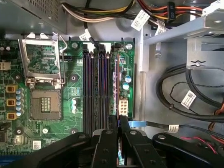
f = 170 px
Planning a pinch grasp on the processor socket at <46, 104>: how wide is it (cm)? Somewhere near 4.0 cm.
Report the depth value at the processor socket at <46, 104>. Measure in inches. That's 8.8 in.
